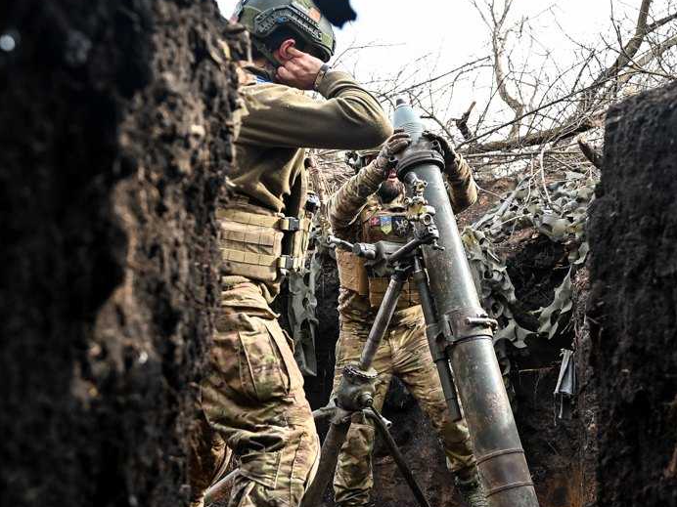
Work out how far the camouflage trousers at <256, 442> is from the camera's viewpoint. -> 3.16 meters.
